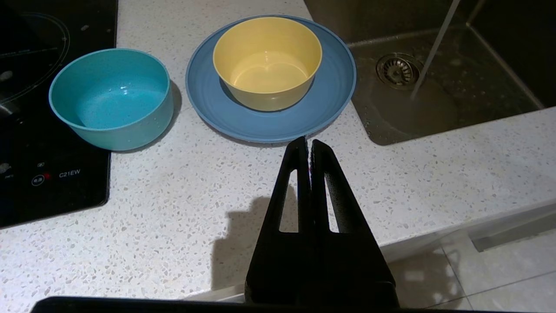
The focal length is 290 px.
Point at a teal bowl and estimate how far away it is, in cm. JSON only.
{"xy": [109, 94], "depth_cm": 34.7}
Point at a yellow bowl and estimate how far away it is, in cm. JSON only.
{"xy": [267, 55], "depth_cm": 38.0}
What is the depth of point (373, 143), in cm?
33.4
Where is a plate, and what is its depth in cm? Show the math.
Pixel: (255, 126)
Edges: (185, 79), (355, 79)
Span in pixels = 355 − 185 = 170 px
Actual span ≈ 20.2 cm
Depth = focal length × actual span / span in pixels = 290 × 20.2 / 170 = 34.5 cm
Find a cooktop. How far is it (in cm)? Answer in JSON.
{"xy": [54, 168], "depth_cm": 30.7}
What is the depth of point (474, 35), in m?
0.70
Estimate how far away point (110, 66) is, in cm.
33.4
